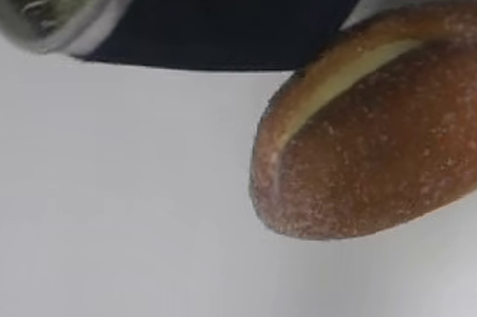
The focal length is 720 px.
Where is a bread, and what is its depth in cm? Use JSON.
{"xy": [432, 97], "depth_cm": 20.4}
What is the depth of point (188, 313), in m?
0.31
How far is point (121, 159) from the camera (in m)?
0.32
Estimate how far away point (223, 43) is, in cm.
17.1
